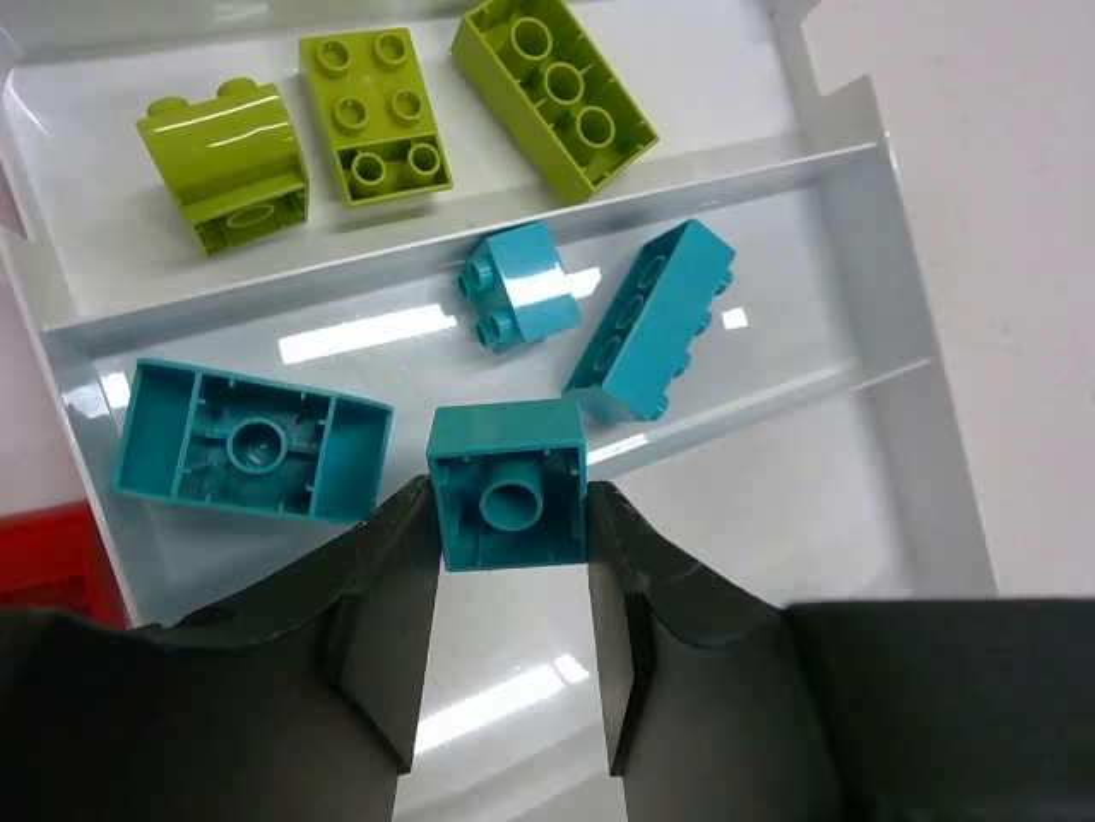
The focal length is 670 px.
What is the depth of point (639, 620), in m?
0.081
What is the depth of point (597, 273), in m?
0.231
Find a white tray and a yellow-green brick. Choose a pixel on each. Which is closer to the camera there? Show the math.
White tray: pixel (839, 495), depth ≈ 26.6 cm
Yellow-green brick: pixel (526, 55), depth ≈ 19.9 cm
Depths: 19.9 < 26.6
Closer to the camera: yellow-green brick
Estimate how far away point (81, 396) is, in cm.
16.0
